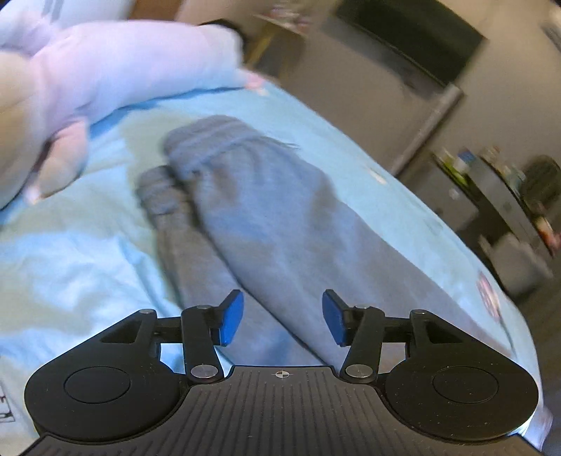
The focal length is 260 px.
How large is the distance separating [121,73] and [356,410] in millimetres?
366

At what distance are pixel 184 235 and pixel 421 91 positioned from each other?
1.793 m

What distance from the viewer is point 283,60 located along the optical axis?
1.582 meters

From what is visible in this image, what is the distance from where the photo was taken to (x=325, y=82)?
1.579m

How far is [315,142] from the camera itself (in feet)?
1.758

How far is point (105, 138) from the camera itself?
0.259 m

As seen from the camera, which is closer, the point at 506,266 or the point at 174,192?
the point at 174,192

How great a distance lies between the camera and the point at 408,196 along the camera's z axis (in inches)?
23.62

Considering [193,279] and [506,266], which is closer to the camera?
[193,279]

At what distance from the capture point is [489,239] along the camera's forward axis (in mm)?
1287

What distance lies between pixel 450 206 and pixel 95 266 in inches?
62.39

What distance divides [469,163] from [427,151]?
31.7 cm

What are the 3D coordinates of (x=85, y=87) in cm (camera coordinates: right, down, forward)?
(-20.7, -15.6, 18.4)

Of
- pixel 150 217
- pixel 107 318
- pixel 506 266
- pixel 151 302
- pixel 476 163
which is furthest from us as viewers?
pixel 476 163

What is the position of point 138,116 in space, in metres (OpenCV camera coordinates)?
(-0.210, -0.174, 0.315)

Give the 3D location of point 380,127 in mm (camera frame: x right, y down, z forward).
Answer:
(658, -736, 1590)

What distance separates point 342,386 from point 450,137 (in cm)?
181.9

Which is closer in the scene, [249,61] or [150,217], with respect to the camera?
[150,217]

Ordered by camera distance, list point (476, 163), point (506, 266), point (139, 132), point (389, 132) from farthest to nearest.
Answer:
1. point (389, 132)
2. point (476, 163)
3. point (506, 266)
4. point (139, 132)

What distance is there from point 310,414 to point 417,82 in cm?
188.2

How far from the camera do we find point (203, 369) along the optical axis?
0.063 m

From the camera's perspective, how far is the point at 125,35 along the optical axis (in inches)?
8.39

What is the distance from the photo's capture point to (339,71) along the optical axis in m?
1.511
